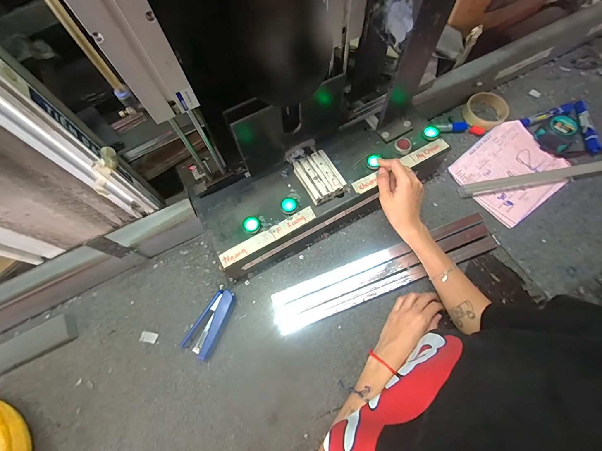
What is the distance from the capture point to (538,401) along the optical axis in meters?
0.20

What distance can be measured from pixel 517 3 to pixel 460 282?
1.943 ft

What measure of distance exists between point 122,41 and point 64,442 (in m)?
0.56

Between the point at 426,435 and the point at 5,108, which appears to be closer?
the point at 426,435

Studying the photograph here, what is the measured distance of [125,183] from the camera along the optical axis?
1.299ft

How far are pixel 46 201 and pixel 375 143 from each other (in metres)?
0.50

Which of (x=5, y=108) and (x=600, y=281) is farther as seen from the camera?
(x=600, y=281)

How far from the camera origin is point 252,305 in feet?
1.60

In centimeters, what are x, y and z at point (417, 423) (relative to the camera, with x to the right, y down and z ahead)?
(10.1, 17.2, 24.2)

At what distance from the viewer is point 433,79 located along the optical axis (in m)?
0.54

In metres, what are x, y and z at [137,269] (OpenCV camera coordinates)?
(-0.307, 0.084, 0.524)

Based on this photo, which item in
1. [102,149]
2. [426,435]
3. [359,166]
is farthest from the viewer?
[359,166]

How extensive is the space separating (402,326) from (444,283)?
0.09 metres

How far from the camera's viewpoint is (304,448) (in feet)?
1.34

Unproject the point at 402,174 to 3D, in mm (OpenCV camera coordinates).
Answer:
(159, -79, 436)

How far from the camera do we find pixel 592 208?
52.8 centimetres

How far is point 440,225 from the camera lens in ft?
1.74

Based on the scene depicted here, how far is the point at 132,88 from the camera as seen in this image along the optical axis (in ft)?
0.90

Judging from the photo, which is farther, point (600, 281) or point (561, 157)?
point (600, 281)

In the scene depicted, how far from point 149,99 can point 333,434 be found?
0.40m

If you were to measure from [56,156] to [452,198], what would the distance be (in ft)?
2.05

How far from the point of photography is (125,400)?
440 mm

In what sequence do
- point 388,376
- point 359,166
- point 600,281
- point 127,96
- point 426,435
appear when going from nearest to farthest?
point 426,435 → point 127,96 → point 388,376 → point 359,166 → point 600,281
